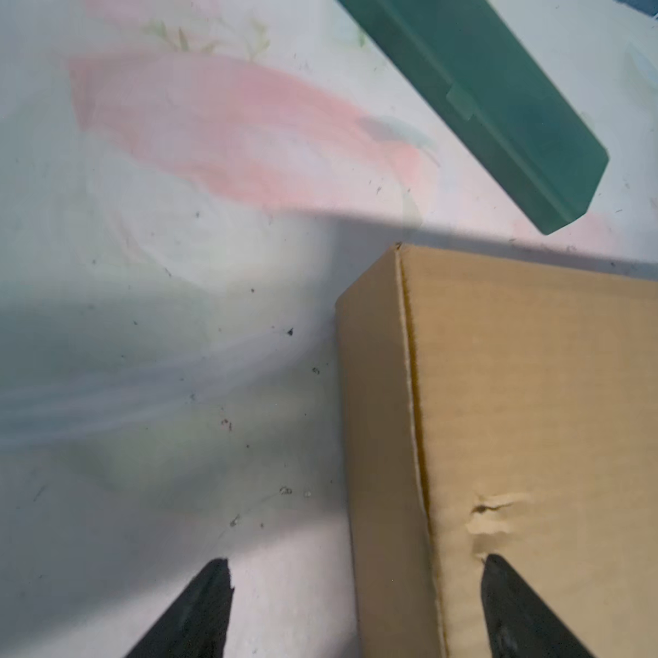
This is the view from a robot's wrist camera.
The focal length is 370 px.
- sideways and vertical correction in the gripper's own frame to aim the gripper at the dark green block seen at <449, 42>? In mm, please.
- In the gripper's own frame, pointing the fingers straight at the dark green block seen at <449, 42> calls for a shift of 59 mm right and 145 mm up.
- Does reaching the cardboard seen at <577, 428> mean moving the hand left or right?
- For the cardboard seen at <577, 428>, it's right.
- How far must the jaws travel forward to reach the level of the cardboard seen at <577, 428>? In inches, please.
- The cardboard seen at <577, 428> is 2.2 in ahead.
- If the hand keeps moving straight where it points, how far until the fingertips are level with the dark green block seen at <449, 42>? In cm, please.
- Close to 20.4 cm.
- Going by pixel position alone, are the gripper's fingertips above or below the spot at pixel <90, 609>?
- In the picture, the gripper's fingertips are above the spot at pixel <90, 609>.
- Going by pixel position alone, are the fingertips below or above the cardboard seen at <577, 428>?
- In the 2D image, the fingertips are below the cardboard seen at <577, 428>.
